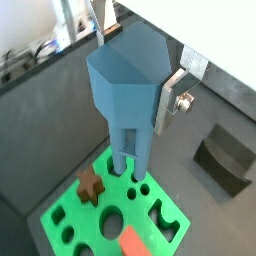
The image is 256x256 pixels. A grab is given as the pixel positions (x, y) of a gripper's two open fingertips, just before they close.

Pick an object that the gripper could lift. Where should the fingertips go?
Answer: [[74, 200], [104, 175]]

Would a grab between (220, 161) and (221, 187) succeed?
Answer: Yes

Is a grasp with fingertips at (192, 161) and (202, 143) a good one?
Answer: No

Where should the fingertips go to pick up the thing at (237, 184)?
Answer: [[221, 188], [229, 166]]

